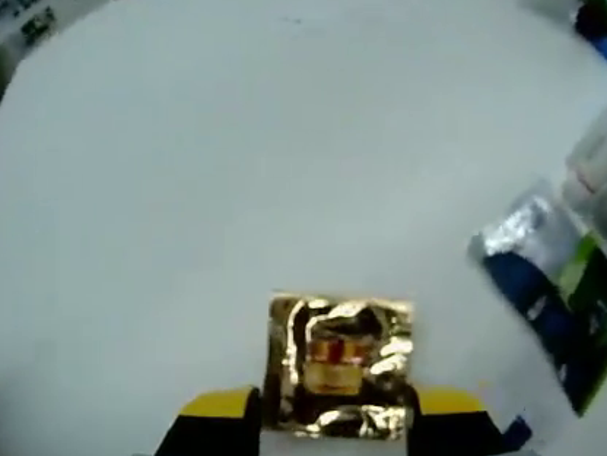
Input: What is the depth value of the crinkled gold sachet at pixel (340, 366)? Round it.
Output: 0.12 meters
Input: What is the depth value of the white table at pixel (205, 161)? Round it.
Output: 0.21 meters
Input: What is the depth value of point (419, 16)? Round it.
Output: 0.35 meters
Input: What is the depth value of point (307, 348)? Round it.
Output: 0.12 meters
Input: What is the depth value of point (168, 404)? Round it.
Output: 0.14 meters
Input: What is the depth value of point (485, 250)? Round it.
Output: 0.18 meters
